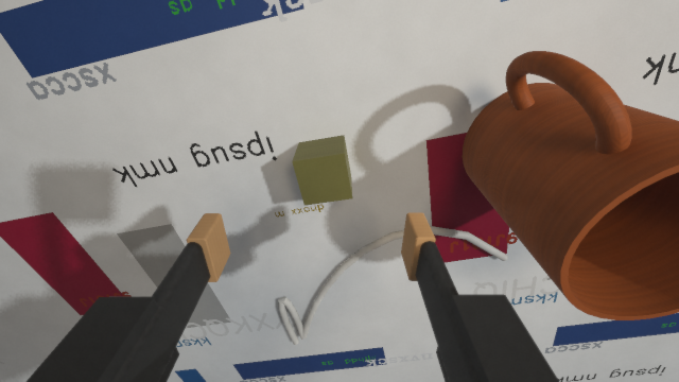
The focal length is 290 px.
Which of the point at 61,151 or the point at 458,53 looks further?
the point at 61,151

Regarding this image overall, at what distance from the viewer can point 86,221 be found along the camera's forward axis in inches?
9.92

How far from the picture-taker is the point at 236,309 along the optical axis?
0.309 meters

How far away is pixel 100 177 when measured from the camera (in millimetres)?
230

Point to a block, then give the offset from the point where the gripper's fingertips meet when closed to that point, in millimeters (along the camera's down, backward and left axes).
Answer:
[323,170], offset (-34, -48, -1)

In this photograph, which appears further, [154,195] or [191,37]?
[154,195]

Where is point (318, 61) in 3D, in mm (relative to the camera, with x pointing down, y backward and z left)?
(-83, -186, 13)

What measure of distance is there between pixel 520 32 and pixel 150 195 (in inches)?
11.36

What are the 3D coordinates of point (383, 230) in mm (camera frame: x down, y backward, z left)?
(35, -254, -38)

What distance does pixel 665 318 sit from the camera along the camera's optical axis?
12.19 inches

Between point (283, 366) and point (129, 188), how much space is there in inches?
10.73

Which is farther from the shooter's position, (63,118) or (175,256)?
(175,256)

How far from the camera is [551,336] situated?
0.327m

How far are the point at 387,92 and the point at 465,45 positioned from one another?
0.054 m

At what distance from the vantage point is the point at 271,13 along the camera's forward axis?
173 mm

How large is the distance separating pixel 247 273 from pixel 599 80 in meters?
0.280

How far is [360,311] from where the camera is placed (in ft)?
1.012

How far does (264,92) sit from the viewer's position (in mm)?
196

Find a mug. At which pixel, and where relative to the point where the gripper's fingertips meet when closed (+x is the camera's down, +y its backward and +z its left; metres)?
(580,184), offset (-0.023, 0.024, -0.107)
